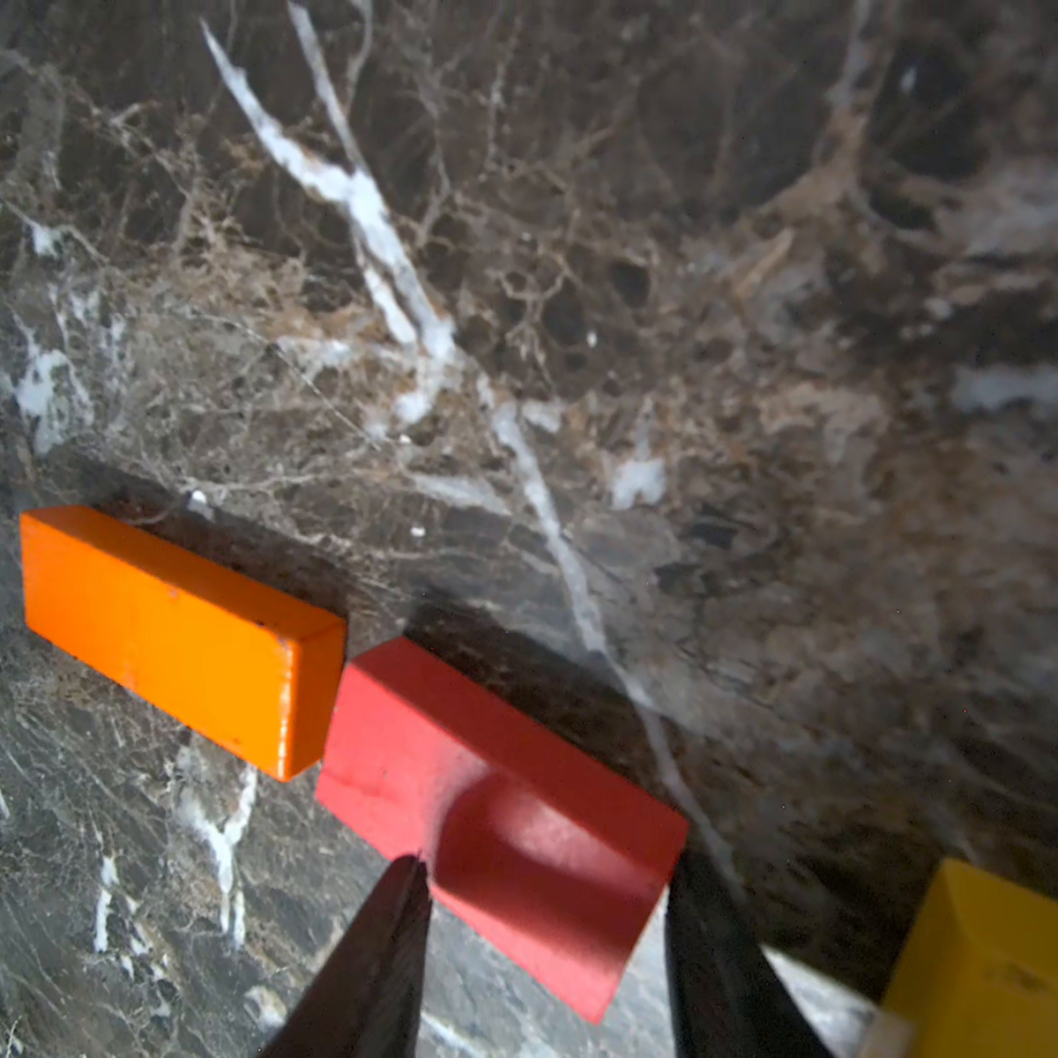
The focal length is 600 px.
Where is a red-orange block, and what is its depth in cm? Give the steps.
Position in the image: (548, 846)
Edge pixels: (333, 722), (645, 924)
Size in the image = sqrt((645 - 333)^2 + (924 - 722)^2) = 372 px
True size ≈ 5.8 cm
Distance from the camera = focal length * true size / size in the image = 600 * 5.8 / 372 = 9.4 cm
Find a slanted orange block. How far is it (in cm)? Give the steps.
Position in the image: (213, 644)
Edge pixels: (144, 697), (204, 559)
Size in the image = sqrt((204 - 144)^2 + (697 - 559)^2) = 150 px
True size ≈ 3.1 cm
Distance from the camera = focal length * true size / size in the image = 600 * 3.1 / 150 = 12.4 cm
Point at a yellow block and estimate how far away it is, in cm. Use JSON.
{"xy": [1018, 979], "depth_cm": 6.5}
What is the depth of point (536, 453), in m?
0.10
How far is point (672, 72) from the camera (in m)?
0.08
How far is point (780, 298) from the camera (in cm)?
7.8
